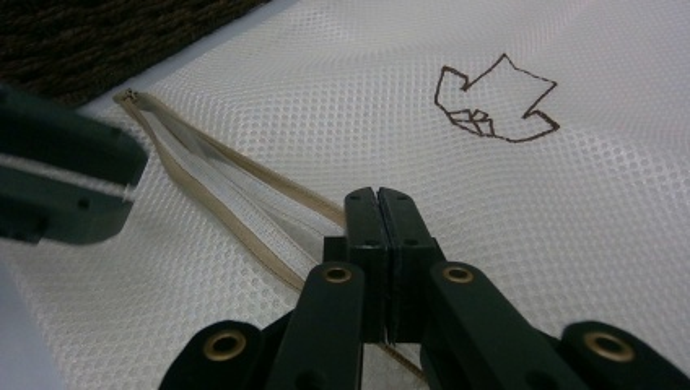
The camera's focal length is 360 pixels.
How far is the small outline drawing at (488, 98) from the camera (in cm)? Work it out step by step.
True size ≈ 5.4 cm
Edges: (435, 98), (544, 98)
Size in the image = 544 − 435 = 109 px
Distance = focal length × true size / size in the image = 360 × 5.4 / 109 = 17.8 cm
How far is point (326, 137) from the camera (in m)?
0.166
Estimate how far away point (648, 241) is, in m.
0.128
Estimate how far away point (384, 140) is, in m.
0.163
